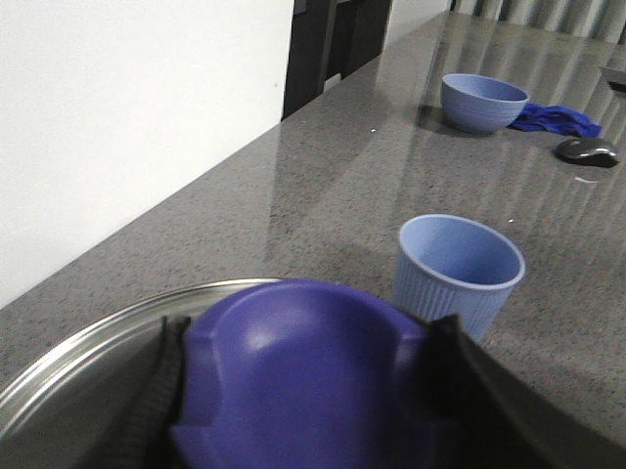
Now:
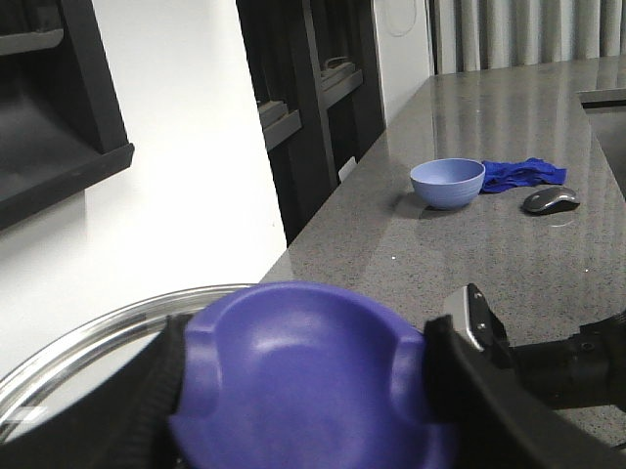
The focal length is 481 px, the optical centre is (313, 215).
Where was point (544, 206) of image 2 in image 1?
[580, 155]
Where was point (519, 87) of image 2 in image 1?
[538, 46]
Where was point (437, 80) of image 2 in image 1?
[451, 16]
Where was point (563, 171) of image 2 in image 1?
[598, 128]
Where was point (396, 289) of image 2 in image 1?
[413, 196]
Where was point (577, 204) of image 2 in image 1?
[615, 163]
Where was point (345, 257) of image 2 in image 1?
[352, 148]
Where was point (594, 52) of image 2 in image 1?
[612, 37]
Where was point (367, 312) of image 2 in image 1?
moved
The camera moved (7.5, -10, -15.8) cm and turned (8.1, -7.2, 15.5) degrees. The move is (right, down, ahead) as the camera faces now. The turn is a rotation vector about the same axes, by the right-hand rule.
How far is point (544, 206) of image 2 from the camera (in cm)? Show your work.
In image 1: (580, 155)
Lens distortion: small
Corrected for the turn = (580, 155) rotated by (-8.1, 7.2, -15.5) degrees = (640, 139)
Shift in x = 640 - 544 = 96 px
Pixels from centre = 640 - 313 = 327 px
Depth = (focal length · move right - pixels from centre · move ahead) / shift = (481 · 7.5 - 327 · (-15.8)) / 96 = (3607.5 - (-5166.6)) / 96 = 8774.1 / 96 = 91.4 cm
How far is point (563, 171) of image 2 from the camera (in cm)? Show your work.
In image 1: (598, 128)
Lens distortion: small
Corrected for the turn = (598, 128) rotated by (-8.1, 7.2, -15.5) degrees = (649, 107)
Shift in x = 649 - 563 = 86 px
Pixels from centre = 649 - 313 = 336 px
Depth = (focal length · move right - pixels from centre · move ahead) / shift = (481 · 7.5 - 336 · (-15.8)) / 86 = (3607.5 - (-5308.8)) / 86 = 8916.3 / 86 = 103.7 cm
